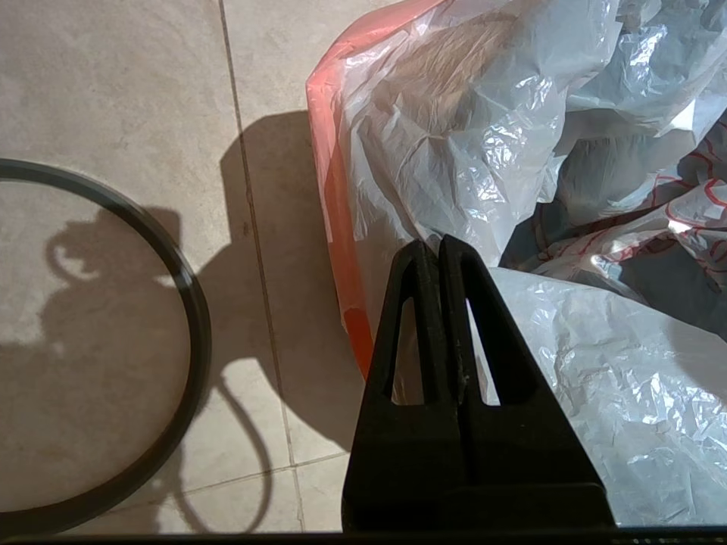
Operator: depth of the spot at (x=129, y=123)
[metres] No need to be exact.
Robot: 0.36
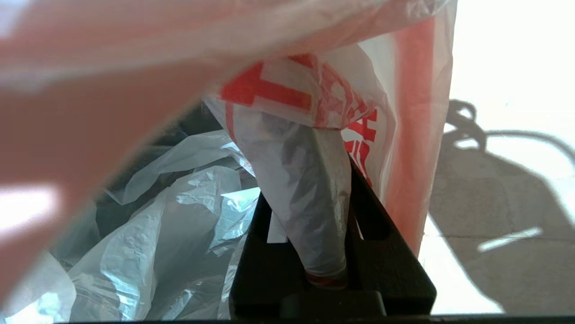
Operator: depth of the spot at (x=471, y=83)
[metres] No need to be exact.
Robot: 0.26
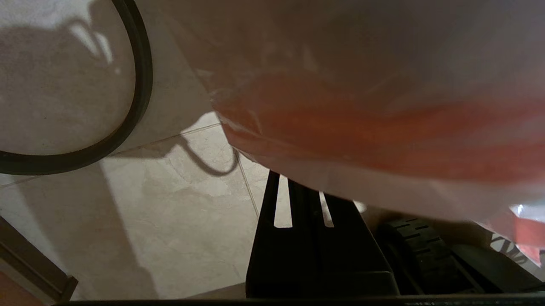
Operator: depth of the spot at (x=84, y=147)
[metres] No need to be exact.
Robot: 0.31
